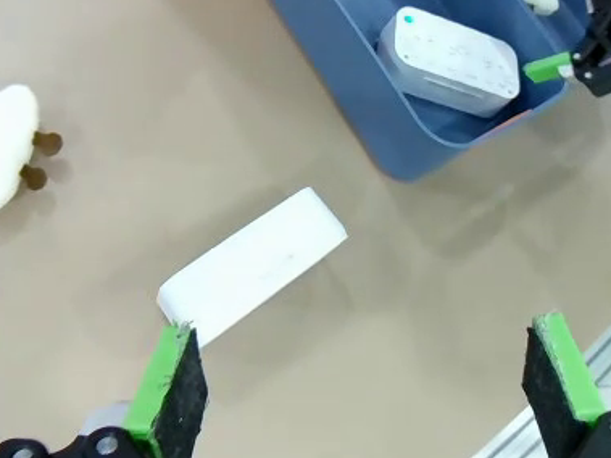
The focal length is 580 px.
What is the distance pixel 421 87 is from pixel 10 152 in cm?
36.3

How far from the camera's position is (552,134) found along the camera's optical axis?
60.6 centimetres

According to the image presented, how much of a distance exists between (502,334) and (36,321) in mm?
397

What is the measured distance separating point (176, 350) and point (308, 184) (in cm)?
37.8

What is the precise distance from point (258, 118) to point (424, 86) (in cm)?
15.7

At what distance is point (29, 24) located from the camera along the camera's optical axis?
0.465m

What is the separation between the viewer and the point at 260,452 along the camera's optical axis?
1.389ft

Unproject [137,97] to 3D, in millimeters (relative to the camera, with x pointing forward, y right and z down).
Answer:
(478, -145, -109)

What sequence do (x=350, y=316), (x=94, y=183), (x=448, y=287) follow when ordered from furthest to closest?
(x=448, y=287) > (x=350, y=316) > (x=94, y=183)

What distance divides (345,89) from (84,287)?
0.903 ft

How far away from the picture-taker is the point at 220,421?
422mm

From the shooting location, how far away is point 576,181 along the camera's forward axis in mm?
598

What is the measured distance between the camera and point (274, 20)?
54.1cm

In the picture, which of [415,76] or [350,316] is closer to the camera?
[350,316]

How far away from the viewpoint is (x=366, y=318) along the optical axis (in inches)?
18.90

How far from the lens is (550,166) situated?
0.592m

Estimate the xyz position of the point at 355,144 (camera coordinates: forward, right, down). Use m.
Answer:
(0.527, 0.045, -0.077)

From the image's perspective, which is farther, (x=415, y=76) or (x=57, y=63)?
(x=415, y=76)

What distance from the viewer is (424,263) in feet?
1.676

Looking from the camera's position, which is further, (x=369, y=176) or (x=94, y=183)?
(x=369, y=176)

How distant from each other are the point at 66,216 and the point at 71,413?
0.149m

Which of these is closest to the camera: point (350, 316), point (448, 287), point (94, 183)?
point (94, 183)

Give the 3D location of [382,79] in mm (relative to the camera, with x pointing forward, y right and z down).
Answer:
(448, 60, -117)
